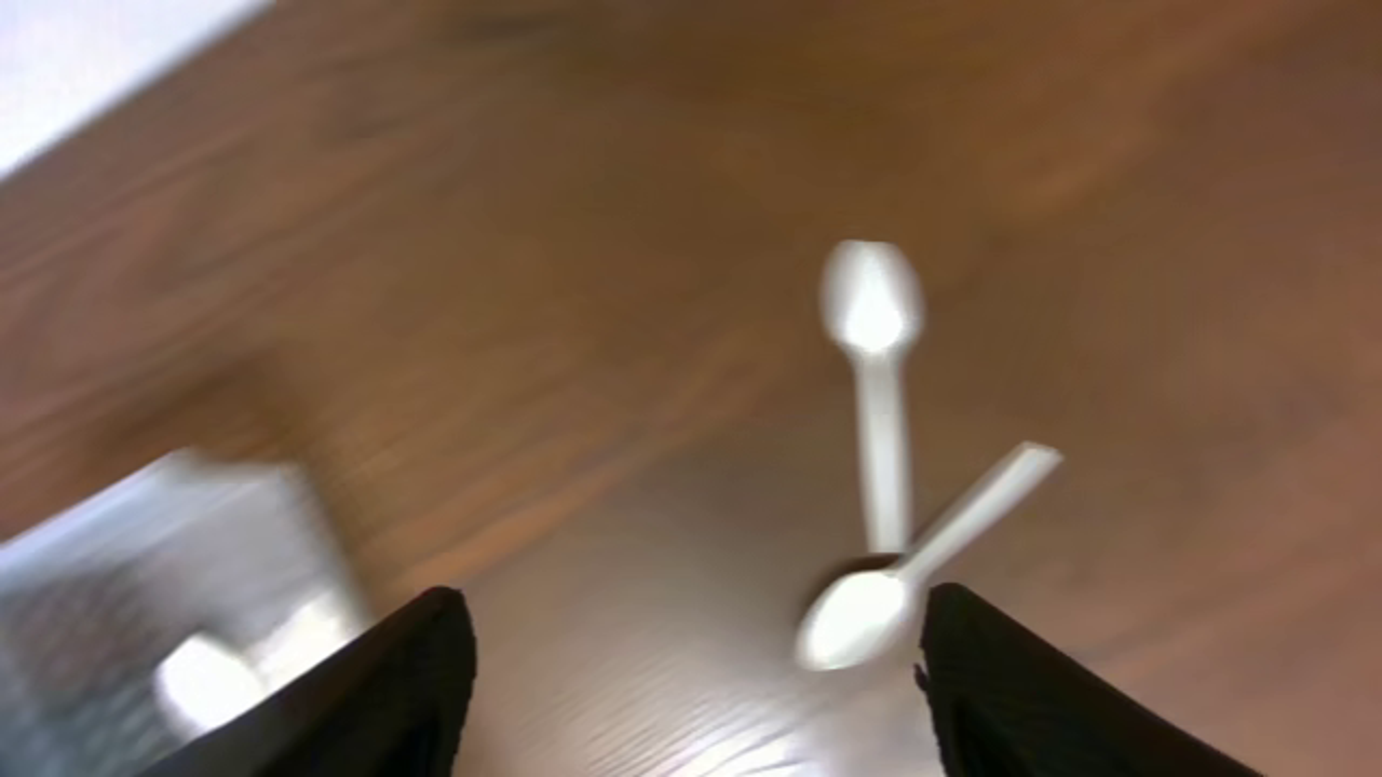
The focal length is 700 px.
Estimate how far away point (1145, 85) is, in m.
0.378
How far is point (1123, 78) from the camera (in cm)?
37.9
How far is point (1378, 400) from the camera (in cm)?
36.8
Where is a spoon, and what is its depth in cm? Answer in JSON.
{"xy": [860, 611], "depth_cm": 37.4}
